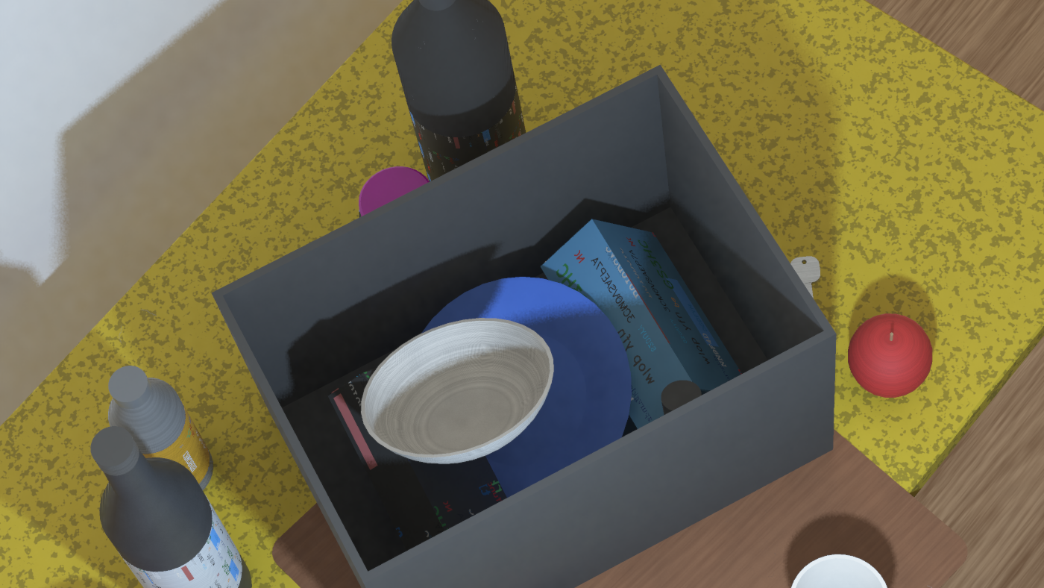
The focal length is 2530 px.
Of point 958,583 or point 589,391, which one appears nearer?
point 589,391

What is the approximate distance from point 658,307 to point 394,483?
0.831ft

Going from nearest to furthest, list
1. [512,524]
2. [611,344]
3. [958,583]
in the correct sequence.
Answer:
[512,524], [611,344], [958,583]

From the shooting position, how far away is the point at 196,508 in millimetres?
1833

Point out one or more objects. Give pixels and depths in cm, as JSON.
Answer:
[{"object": "key", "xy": [807, 271], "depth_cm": 207.4}]

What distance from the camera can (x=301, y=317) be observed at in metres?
1.959

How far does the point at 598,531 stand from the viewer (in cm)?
190.3

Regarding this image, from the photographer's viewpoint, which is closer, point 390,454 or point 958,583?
point 390,454

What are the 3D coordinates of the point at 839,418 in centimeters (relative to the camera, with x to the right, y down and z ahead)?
(25.3, 9.9, 201.8)

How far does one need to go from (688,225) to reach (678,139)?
0.141 m

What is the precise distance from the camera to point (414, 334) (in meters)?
2.076

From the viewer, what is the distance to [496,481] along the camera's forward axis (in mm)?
1941

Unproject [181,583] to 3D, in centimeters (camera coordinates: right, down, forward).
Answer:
(-25.4, 21.6, 188.6)

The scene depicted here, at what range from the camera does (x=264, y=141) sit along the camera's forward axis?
7.876 feet

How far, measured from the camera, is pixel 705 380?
76.51 inches

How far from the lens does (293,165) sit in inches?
85.40

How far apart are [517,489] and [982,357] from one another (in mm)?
391

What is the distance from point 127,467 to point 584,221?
485 mm
